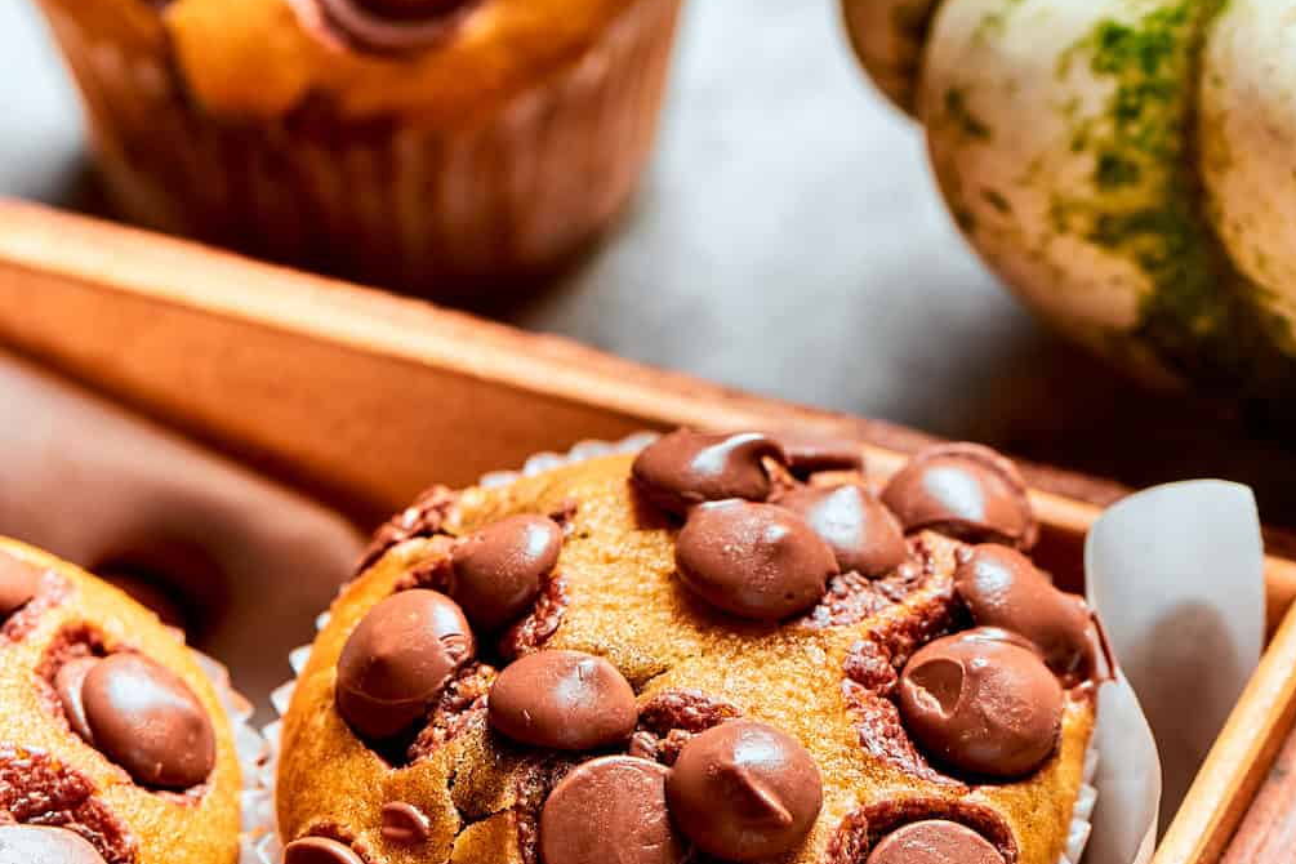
The camera sees the fluted paper cup at (392, 166) at a depth of 38 cm.
The distance from the camera to the chocolate chip muffin at (709, 809) is 29 cm.
The fluted paper cup at (392, 166) and the chocolate chip muffin at (709, 809) sit about 12 cm from each other.
The distance from the camera to pixel (989, 703) is 30 cm.
